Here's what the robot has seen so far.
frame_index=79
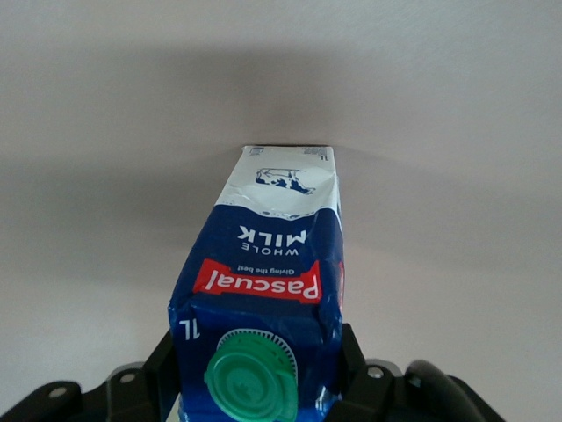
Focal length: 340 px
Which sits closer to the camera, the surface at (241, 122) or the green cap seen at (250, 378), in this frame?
The green cap seen at (250, 378)
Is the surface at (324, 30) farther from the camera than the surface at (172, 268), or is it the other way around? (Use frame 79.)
The surface at (172, 268)
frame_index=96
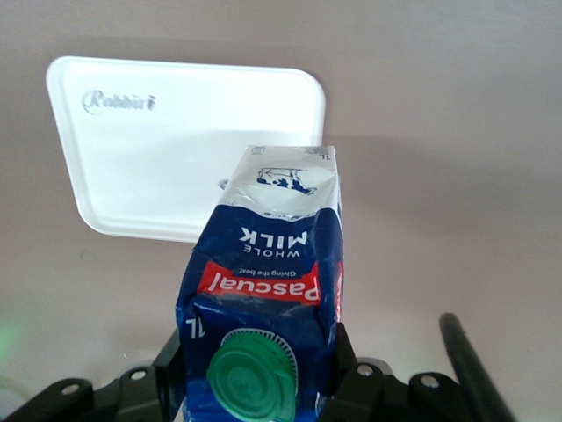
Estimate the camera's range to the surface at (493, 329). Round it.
19 inches
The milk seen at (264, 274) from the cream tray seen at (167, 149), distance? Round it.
12 inches
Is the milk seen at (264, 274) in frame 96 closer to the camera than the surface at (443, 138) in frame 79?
Yes
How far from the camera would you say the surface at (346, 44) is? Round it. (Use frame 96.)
13 inches
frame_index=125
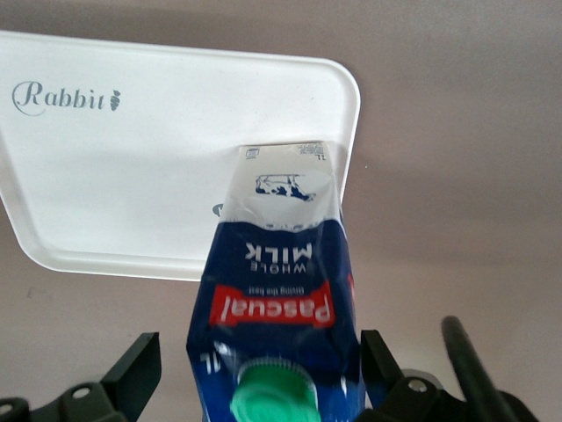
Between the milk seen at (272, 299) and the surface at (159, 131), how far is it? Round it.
8 inches
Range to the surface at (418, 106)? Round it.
11 inches
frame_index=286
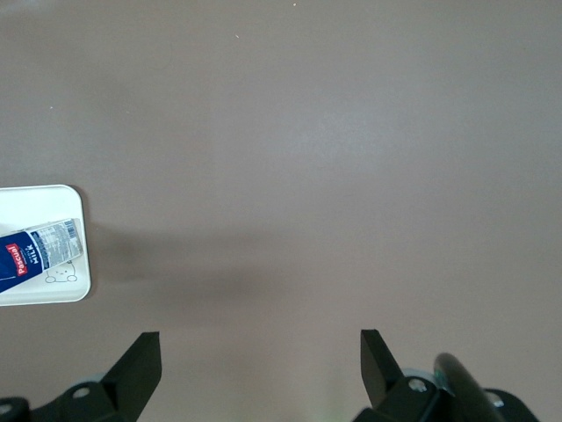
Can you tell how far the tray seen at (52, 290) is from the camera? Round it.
25 inches
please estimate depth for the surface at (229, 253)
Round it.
25 inches
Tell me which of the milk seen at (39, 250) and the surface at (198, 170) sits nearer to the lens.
The milk seen at (39, 250)
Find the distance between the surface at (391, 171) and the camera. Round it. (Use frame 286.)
25 inches
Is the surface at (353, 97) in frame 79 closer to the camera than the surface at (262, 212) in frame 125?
No
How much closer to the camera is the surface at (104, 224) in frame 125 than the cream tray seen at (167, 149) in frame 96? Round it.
3 inches
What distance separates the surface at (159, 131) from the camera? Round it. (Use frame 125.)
11 inches
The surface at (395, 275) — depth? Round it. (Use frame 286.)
25 inches
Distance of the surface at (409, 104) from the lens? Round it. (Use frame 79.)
10 inches
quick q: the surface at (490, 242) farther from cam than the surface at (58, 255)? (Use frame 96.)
No
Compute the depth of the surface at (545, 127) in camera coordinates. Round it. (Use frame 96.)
14 inches
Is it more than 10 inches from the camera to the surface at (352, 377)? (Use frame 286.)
Yes
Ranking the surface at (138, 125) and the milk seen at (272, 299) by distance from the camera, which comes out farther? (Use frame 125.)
The surface at (138, 125)
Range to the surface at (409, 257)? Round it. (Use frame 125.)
14 inches
